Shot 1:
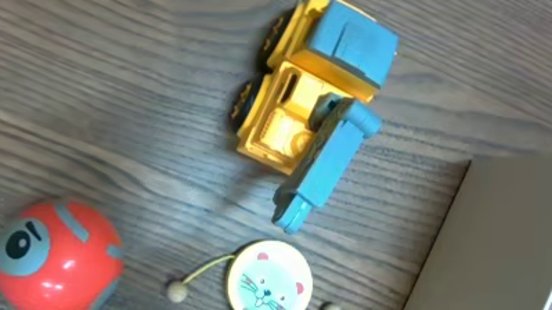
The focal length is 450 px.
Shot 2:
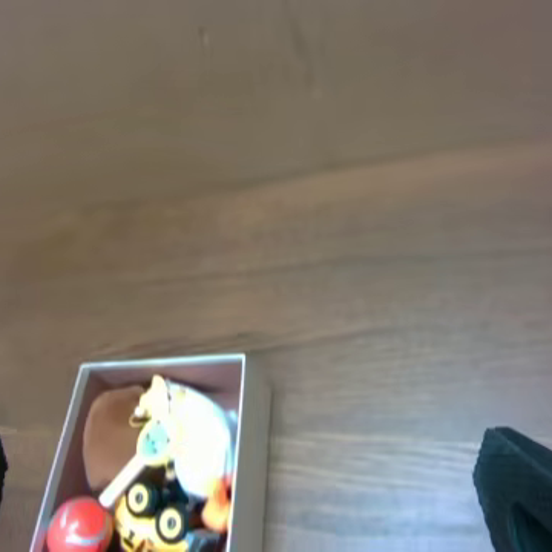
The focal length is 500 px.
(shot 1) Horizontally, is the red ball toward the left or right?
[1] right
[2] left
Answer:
[2]
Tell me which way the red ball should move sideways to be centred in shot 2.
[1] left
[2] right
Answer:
[2]
